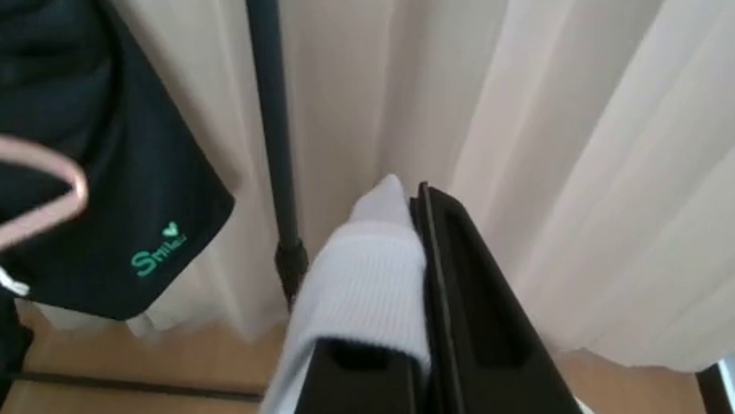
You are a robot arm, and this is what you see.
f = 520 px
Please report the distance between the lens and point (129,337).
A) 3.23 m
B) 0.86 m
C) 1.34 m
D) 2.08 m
C) 1.34 m
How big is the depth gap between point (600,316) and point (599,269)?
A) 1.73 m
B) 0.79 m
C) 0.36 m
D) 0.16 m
D) 0.16 m
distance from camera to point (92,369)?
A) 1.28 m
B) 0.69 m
A) 1.28 m
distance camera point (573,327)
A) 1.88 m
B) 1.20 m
B) 1.20 m
